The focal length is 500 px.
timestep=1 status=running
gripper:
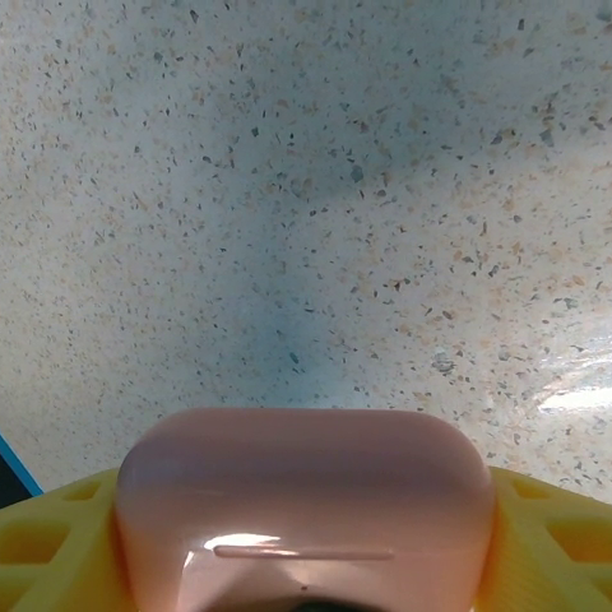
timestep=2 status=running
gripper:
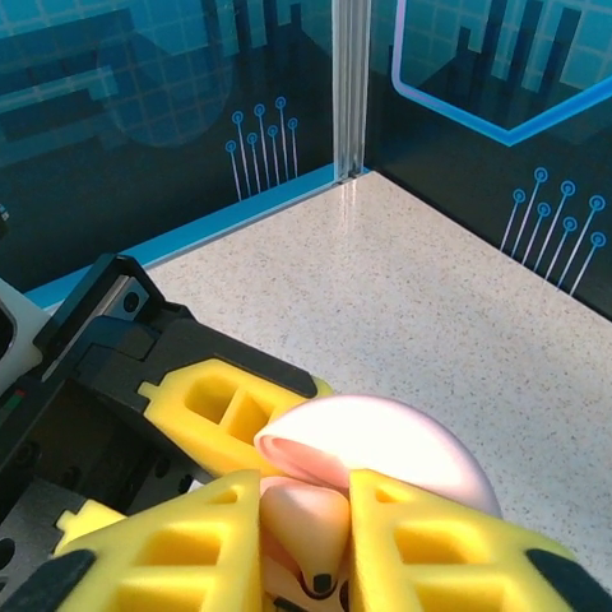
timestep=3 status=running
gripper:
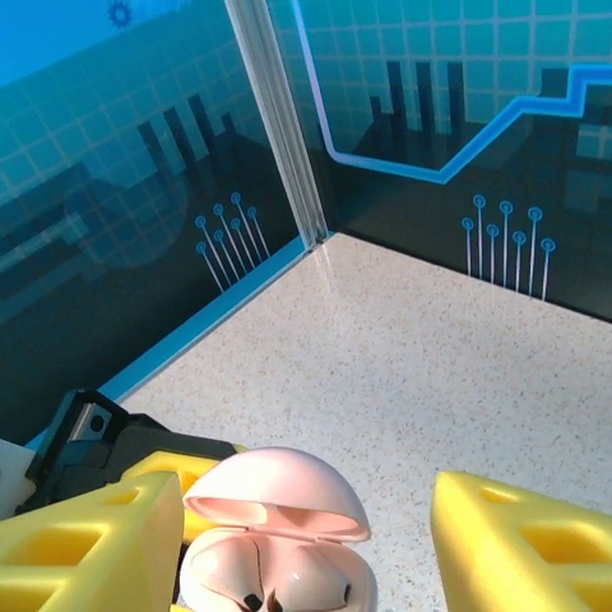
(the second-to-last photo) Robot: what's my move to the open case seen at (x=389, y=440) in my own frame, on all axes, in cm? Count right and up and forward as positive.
[1.4, 1.4, -0.1]
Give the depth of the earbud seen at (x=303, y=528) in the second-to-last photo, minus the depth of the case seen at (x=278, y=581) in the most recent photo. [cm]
-3.9
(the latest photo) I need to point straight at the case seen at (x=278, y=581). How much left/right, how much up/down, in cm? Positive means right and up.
[-0.7, -4.4]
